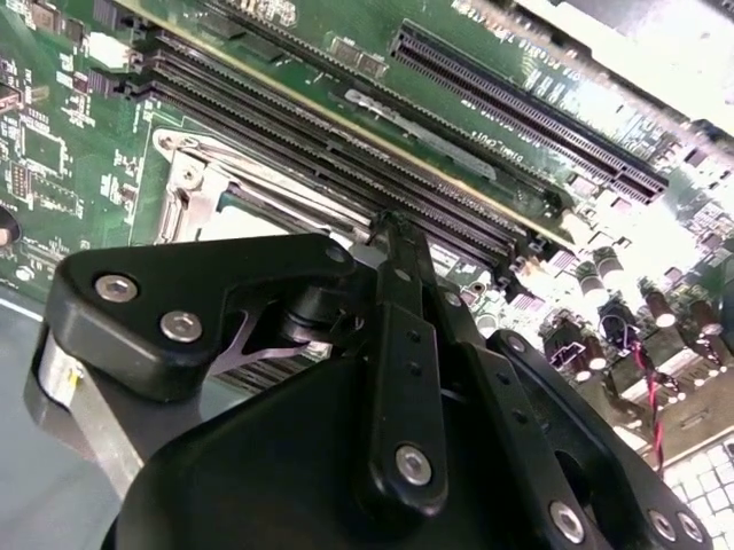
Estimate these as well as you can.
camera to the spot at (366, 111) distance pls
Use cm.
12.3 centimetres
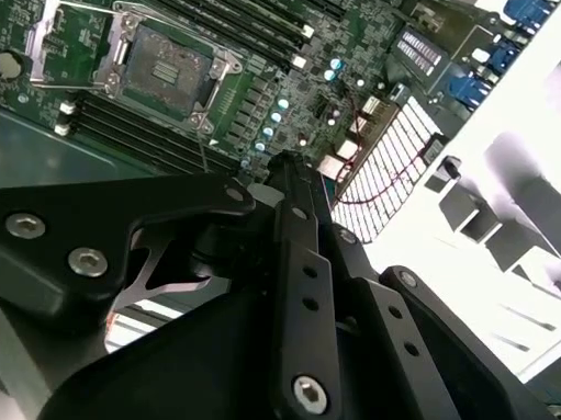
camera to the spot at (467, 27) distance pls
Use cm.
22.2 centimetres
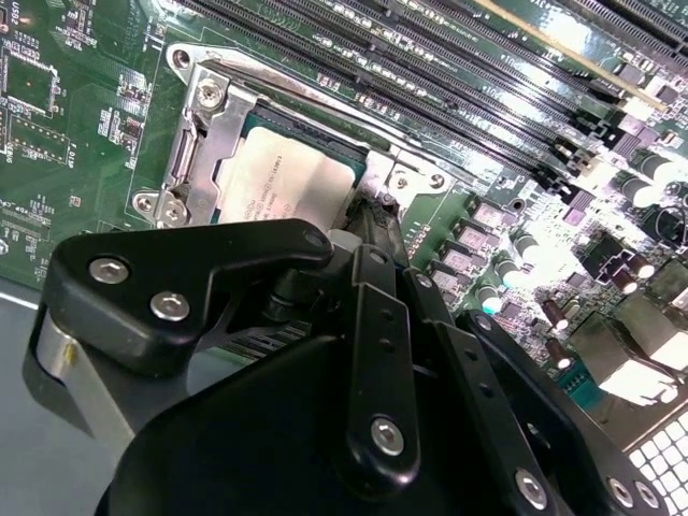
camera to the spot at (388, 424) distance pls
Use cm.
6.7 centimetres
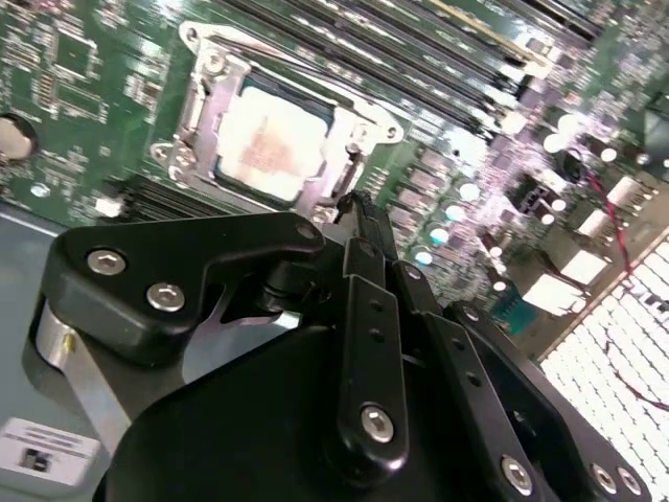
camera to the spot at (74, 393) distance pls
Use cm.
7.9 centimetres
